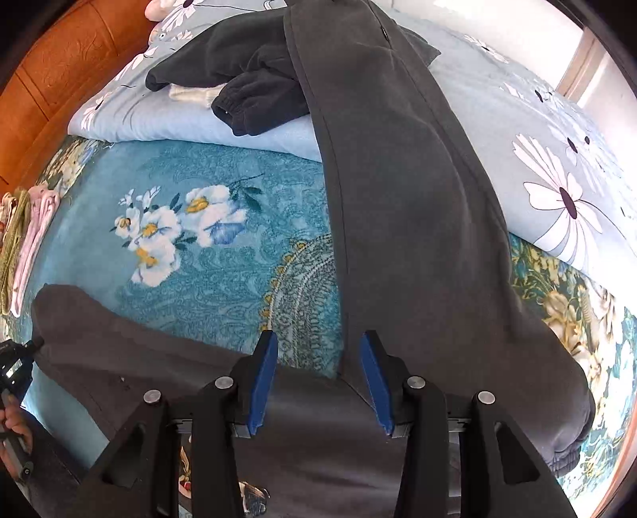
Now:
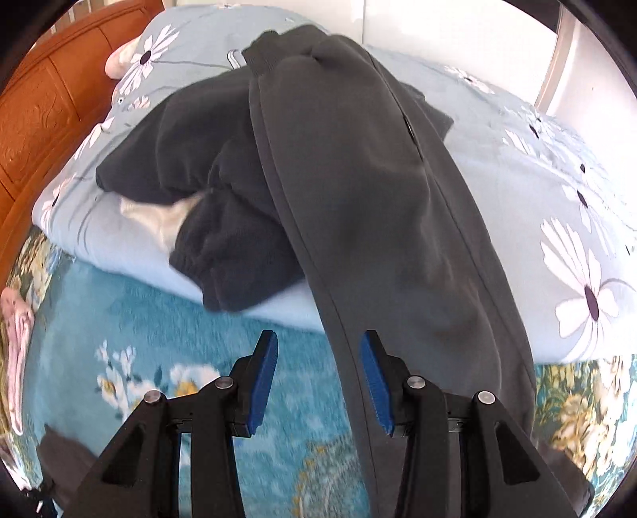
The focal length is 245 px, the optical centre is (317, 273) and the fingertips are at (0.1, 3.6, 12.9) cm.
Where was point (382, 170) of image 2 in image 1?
[359, 45]
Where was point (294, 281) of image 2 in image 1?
[301, 116]
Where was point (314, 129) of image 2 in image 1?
[323, 31]
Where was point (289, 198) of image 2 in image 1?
[303, 61]
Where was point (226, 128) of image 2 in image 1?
[263, 37]
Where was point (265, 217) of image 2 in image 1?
[287, 77]
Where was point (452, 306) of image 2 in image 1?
[412, 126]
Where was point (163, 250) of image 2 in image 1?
[206, 107]
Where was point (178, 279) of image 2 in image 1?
[215, 123]
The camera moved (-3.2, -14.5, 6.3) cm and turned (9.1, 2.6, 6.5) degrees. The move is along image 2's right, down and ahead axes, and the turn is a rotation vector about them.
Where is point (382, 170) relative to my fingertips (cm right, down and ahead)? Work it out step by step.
Same point in image 1: (359, 45)
Lens distortion: too large to triangulate
Estimated depth ≈ 14.7 cm
Right of the camera ≈ 4.3 cm
Down from the camera ≈ -6.8 cm
From the fingertips = (right, down, depth) - fingertips = (4.3, -6.8, 14.7) - (0.1, 3.6, 12.9) = (4.2, -10.4, 1.8) cm
Between the fingers? no
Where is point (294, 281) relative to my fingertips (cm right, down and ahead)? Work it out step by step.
Same point in image 1: (301, 116)
Lens distortion: too large to triangulate
Estimated depth ≈ 20.1 cm
Right of the camera = (x - centre x) * depth / focal length = (294 - 317) * 20.1 / 245 = -1.9 cm
Down from the camera = (y - centre y) * depth / focal length = (281 - 273) * 20.1 / 245 = 0.7 cm
From the fingertips = (right, down, depth) - fingertips = (-1.9, 0.7, 20.1) - (0.1, 3.6, 12.9) = (-2.0, -2.9, 7.2) cm
Between the fingers? no
